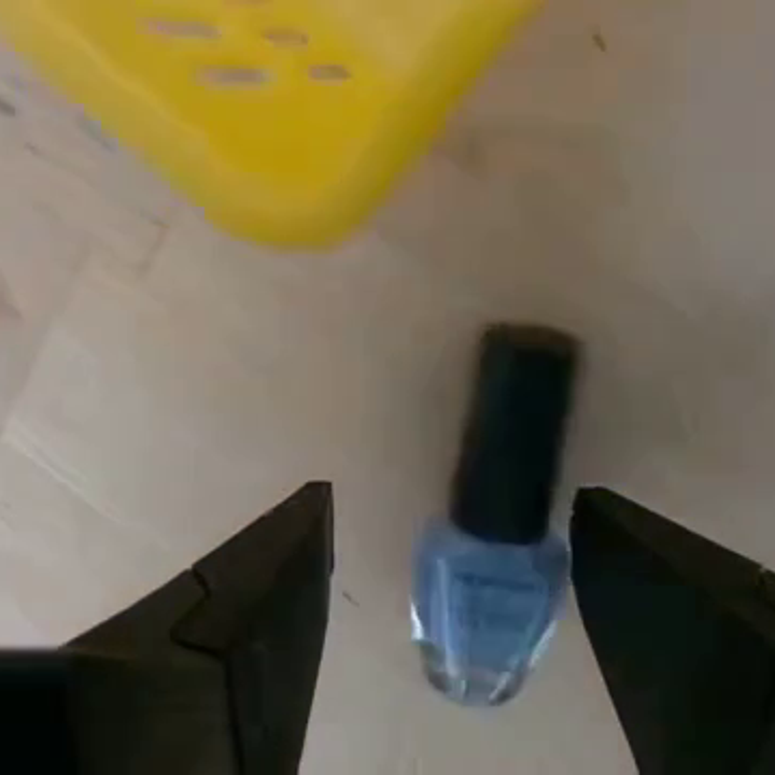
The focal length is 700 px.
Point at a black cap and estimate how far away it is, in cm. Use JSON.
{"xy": [528, 364], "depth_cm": 11.0}
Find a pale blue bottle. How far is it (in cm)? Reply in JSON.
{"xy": [489, 590], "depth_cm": 11.5}
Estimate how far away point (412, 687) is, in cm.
13.9
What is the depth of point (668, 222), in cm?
10.4
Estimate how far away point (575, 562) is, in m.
0.101
